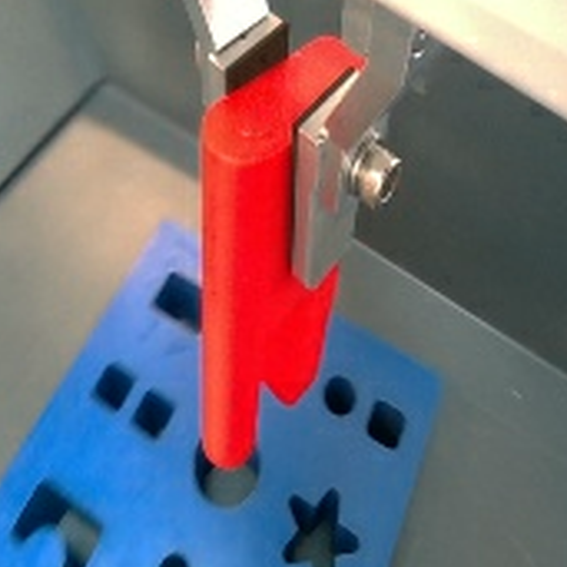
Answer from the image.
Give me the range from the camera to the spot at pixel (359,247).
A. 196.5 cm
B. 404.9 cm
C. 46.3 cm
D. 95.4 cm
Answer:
C
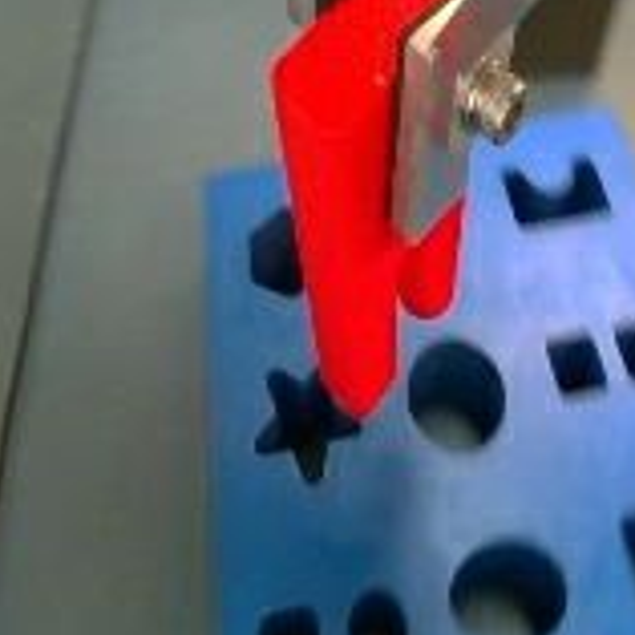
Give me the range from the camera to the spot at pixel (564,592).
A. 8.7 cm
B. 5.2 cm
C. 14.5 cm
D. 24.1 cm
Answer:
D
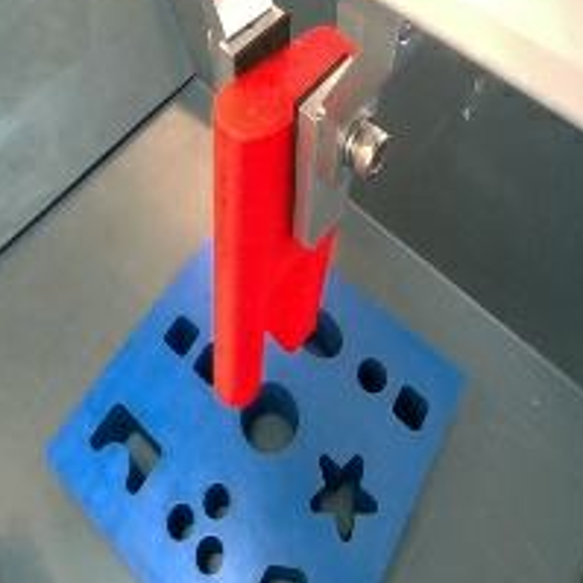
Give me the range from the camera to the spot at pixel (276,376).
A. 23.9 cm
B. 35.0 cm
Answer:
B
